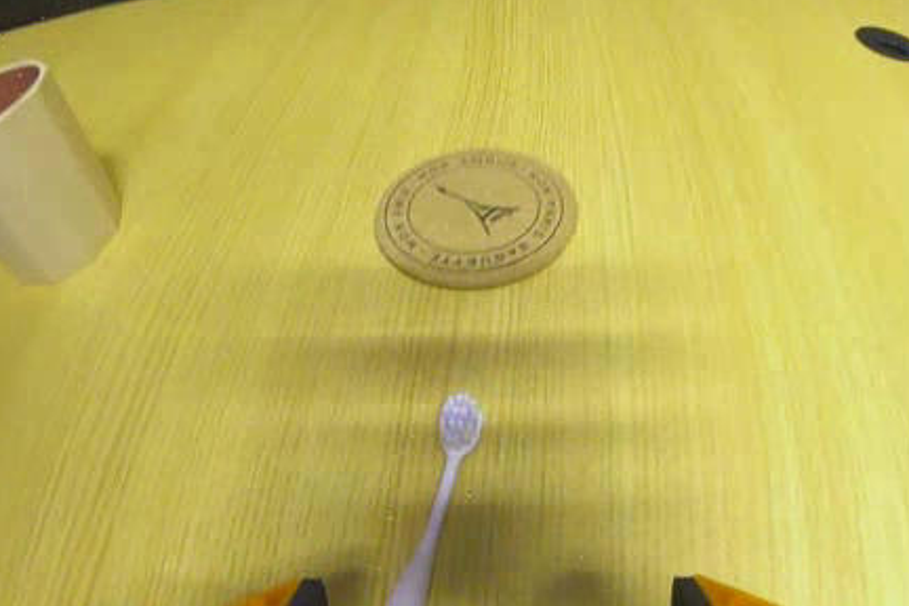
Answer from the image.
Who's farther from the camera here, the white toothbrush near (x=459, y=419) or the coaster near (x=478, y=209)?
coaster

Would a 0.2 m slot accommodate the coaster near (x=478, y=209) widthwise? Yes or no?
Yes

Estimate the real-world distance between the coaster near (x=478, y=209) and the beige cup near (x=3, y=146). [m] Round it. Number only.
0.22

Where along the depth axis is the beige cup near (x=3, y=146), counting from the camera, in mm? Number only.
228

